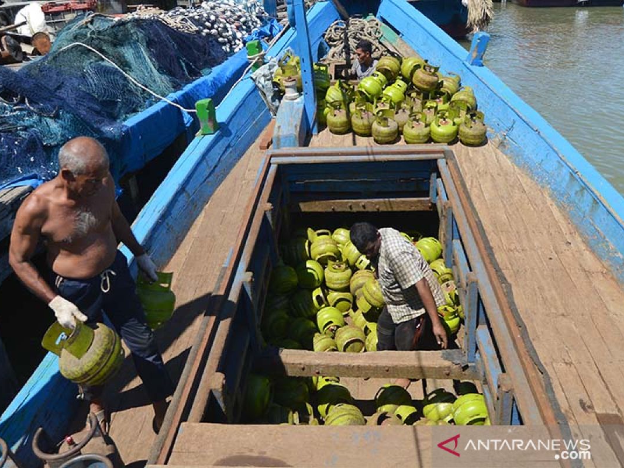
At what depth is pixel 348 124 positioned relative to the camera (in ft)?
22.7

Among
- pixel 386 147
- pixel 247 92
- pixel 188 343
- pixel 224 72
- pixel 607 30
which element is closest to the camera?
pixel 188 343

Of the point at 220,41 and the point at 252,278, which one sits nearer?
the point at 252,278

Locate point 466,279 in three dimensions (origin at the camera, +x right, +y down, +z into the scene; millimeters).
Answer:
(1206, 354, 3807)

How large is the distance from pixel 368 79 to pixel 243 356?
5.31 m

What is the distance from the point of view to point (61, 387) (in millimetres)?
3391

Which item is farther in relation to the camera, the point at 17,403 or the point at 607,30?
the point at 607,30

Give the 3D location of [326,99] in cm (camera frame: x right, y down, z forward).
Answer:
(21, -201, 733)

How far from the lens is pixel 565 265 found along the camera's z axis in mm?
4296

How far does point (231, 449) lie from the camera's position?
99.6 inches

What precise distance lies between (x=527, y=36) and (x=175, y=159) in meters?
21.7

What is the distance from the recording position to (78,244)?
9.81 ft

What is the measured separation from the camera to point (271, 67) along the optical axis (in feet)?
25.5

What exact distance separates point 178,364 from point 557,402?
2.57 meters

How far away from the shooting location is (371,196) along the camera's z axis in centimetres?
603

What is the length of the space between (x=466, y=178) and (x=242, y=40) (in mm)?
11308

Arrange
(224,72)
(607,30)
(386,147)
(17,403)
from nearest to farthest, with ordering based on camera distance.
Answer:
(17,403)
(386,147)
(224,72)
(607,30)

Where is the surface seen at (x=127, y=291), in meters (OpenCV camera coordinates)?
(-1.20, 0.38, 3.23)

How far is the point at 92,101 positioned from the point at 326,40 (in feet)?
17.4

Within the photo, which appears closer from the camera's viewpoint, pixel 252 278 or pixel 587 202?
pixel 252 278

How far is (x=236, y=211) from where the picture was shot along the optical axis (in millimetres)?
5415

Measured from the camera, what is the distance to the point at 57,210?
9.43 ft

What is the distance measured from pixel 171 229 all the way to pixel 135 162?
4375 millimetres
